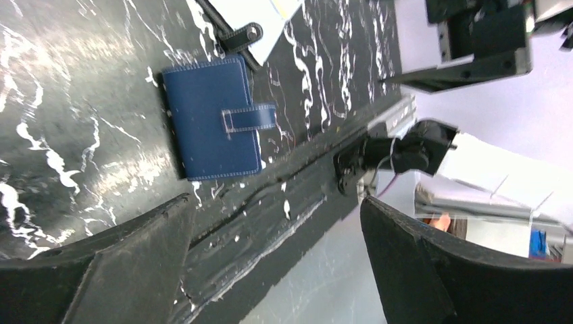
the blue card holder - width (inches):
3.7
